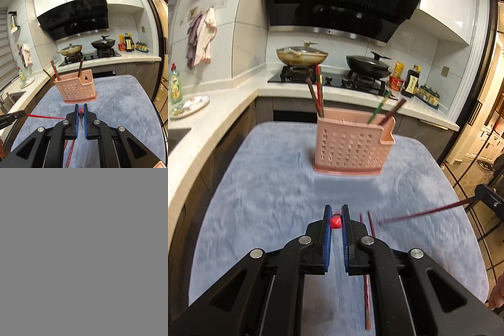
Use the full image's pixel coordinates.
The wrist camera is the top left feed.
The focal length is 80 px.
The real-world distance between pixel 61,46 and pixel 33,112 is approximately forty-seven inches.
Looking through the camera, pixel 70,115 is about four inches away.
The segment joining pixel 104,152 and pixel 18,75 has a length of fifty-five inches.
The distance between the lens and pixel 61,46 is fifty inches.
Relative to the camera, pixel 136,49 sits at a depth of thirty-nine inches.
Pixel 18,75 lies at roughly thirty-seven inches from the camera.
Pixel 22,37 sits twenty-six inches from the camera.
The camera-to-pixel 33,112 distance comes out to seventeen inches.
